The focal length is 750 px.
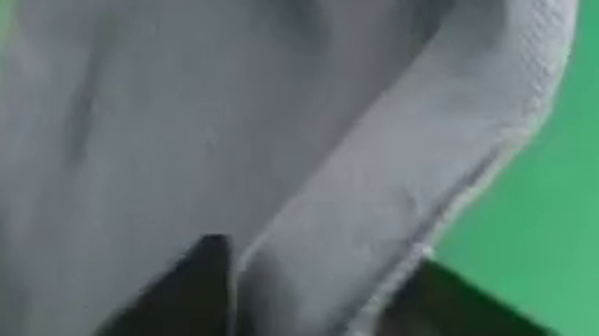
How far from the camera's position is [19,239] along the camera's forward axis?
0.702 ft

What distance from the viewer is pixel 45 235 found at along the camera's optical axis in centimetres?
21.4

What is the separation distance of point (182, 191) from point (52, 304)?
0.052m

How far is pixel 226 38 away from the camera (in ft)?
0.663

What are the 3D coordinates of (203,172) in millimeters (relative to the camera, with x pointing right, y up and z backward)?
(-27, -1, -208)

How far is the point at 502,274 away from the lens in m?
0.242

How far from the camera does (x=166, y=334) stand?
7.3cm

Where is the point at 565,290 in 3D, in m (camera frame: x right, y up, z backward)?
(0.081, -0.038, -0.245)

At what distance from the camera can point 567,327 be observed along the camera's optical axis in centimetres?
24.8

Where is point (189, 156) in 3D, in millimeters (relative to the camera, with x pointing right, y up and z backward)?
(-31, 3, -208)

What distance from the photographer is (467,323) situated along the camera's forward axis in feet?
0.266

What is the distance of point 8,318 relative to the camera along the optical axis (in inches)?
8.47

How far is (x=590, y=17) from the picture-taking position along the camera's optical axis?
0.746 feet

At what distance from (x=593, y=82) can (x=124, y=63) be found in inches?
5.39
